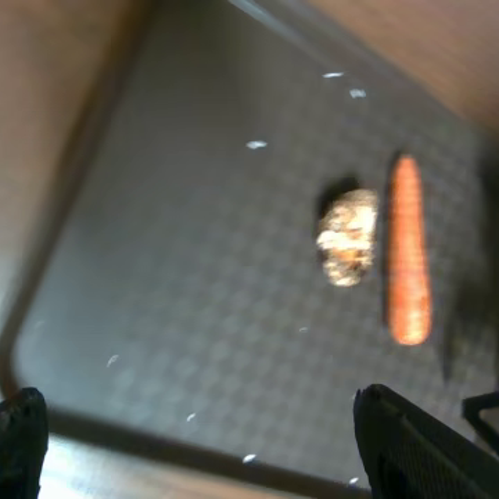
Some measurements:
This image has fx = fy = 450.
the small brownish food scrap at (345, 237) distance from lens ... 31.3 cm
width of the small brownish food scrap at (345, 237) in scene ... 4.1 cm
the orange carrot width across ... 2.6 cm
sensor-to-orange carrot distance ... 32.0 cm
